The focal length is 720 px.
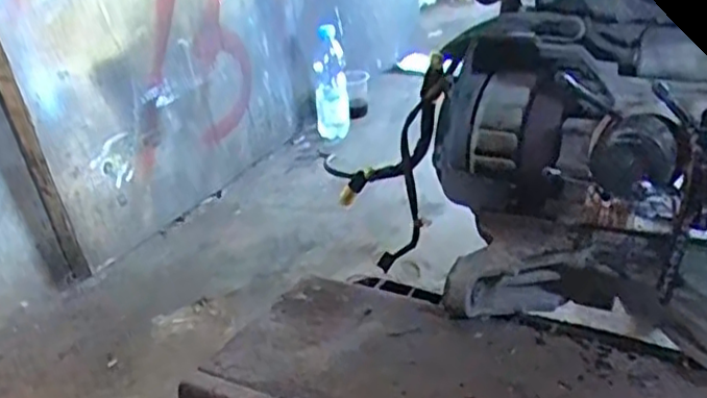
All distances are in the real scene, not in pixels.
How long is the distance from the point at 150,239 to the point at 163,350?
0.253 meters

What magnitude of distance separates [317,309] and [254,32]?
84.8 centimetres

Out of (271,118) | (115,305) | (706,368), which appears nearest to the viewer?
(706,368)

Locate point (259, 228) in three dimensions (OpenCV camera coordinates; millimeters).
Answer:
(-166, 52, 1271)

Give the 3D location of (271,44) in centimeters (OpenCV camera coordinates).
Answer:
(-15.6, -29.4, 137.5)

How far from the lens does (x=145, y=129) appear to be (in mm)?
1170

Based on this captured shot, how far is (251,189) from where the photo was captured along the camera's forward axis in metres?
1.376

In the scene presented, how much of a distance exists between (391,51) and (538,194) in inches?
50.25

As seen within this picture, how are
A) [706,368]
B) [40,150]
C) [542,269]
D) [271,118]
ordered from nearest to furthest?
[706,368] → [542,269] → [40,150] → [271,118]

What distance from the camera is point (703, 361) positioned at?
0.495 metres

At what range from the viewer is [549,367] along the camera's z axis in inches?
19.88

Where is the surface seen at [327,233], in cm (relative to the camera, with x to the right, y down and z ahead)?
(-4.5, 6.1, 127.3)

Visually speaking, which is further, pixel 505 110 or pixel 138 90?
pixel 138 90

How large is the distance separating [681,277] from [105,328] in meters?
0.854

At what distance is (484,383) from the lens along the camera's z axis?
493mm

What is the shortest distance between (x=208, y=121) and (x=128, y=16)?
27.5cm

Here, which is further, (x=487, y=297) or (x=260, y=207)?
(x=260, y=207)

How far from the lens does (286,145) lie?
4.968 ft

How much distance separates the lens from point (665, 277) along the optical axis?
1.676ft

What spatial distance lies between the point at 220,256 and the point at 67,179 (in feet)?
0.893

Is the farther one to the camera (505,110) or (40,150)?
(40,150)

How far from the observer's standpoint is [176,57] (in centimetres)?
117.3

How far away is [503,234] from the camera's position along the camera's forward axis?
58.9 cm
